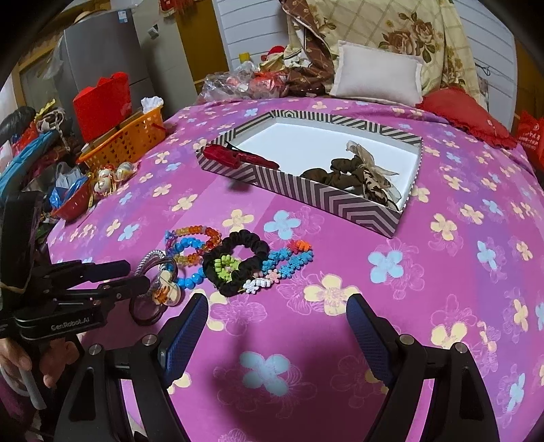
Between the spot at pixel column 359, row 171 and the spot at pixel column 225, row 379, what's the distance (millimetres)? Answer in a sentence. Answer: Going straight from the spot at pixel column 359, row 171 to the spot at pixel column 225, row 379 covers 249 millimetres.
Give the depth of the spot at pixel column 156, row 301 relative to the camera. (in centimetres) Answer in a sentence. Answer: The depth of the spot at pixel column 156, row 301 is 18.1 centimetres.
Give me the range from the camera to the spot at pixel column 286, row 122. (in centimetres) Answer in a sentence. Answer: From where the picture was taken, the spot at pixel column 286, row 122 is about 42.0 centimetres away.
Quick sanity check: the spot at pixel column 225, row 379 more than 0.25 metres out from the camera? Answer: no
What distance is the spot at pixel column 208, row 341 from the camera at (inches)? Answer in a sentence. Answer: The z-distance from the camera to the spot at pixel column 208, row 341 is 6.1 inches.
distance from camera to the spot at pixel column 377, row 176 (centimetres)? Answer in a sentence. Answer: From the viewpoint of this photo, the spot at pixel column 377, row 176 is 19.2 centimetres away.
